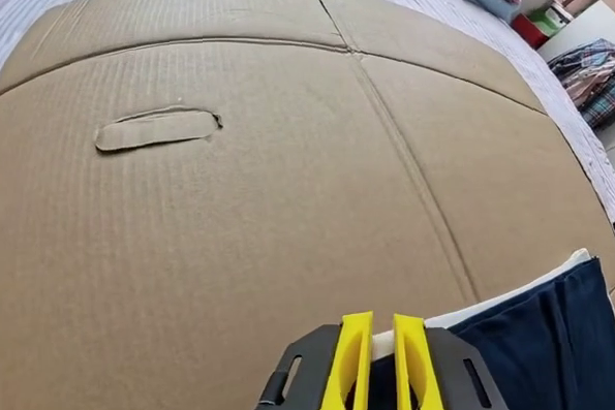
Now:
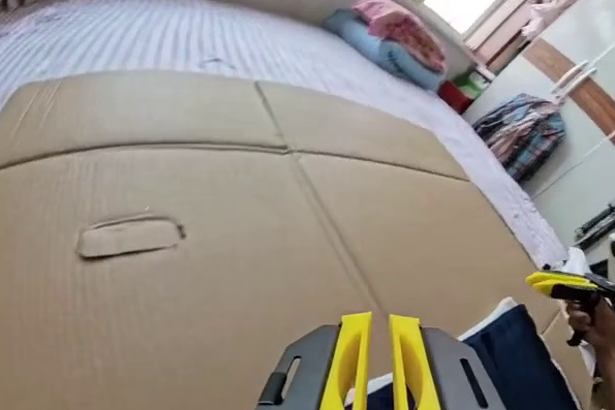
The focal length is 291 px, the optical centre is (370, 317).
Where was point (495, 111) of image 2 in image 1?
[572, 52]
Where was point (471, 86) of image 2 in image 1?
[547, 23]
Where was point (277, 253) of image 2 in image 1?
[331, 151]
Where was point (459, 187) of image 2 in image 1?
[535, 118]
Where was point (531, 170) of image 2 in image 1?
[607, 121]
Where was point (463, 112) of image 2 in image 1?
[538, 47]
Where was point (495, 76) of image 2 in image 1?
[573, 18]
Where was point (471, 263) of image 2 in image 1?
[546, 200]
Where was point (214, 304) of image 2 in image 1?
[250, 202]
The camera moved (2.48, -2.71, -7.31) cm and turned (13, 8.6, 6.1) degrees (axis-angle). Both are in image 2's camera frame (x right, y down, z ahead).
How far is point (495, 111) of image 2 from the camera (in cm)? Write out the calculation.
Match in image 1: (572, 52)
Lens distortion: too large to triangulate
Estimated depth: about 267.7 cm
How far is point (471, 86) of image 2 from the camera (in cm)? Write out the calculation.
Match in image 1: (547, 23)
Lens distortion: too large to triangulate
Estimated depth: about 295.5 cm
